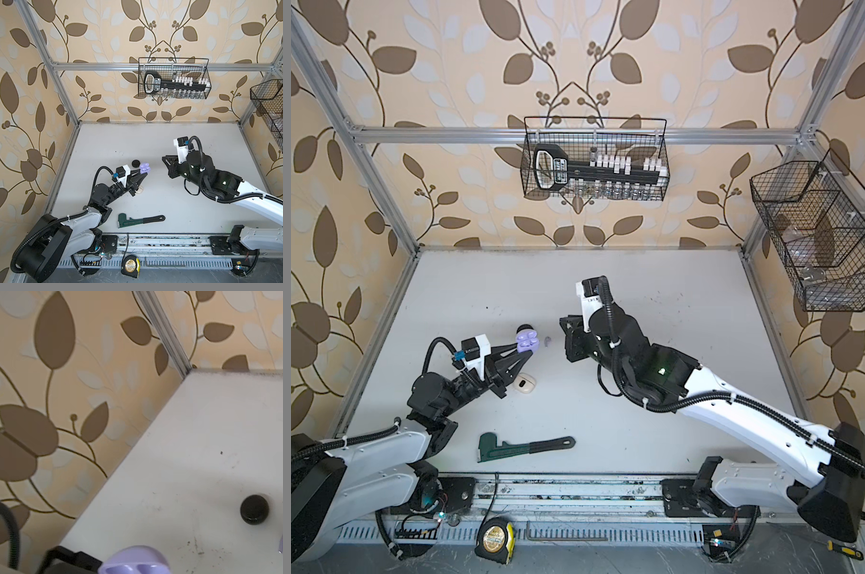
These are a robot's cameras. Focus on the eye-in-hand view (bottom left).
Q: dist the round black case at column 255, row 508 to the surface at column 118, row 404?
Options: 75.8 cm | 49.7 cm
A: 49.7 cm
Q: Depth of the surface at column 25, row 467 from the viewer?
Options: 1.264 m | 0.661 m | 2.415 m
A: 0.661 m
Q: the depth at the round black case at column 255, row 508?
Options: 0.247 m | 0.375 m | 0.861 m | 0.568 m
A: 0.375 m
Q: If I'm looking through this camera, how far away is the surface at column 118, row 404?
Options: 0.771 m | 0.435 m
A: 0.771 m
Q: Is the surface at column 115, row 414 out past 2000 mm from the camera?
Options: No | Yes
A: No
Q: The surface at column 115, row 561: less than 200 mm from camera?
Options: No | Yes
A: Yes
